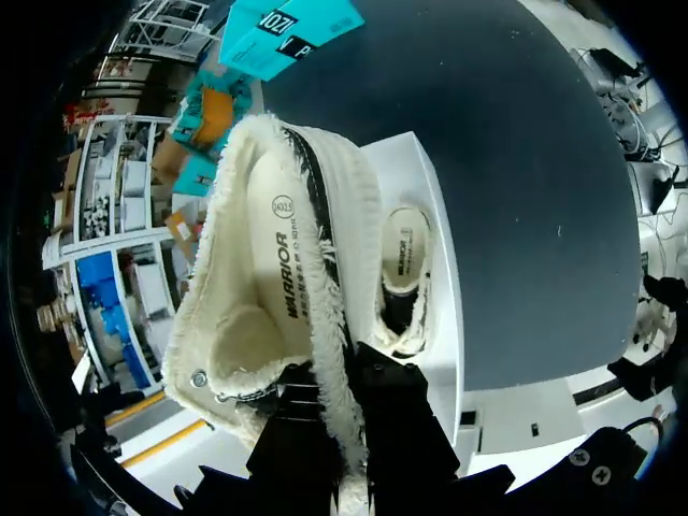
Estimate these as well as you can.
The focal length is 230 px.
[request] Depth-wise, the spot at (390, 195) or the spot at (514, 217): which comes first? Answer in a sentence.
[reply] Of the spot at (514, 217) and the spot at (390, 195), the one nearer the lens is the spot at (514, 217).
[request] I'd like the distance from the camera to the spot at (464, 90). Answer in a sentence.
[reply] Measured from the camera, the spot at (464, 90) is 9.6 in away.
[request] What depth would a depth sensor at the camera report for the spot at (170, 151)? Use a full sentence.
[reply] The distance from the camera to the spot at (170, 151) comes out to 42.1 in.
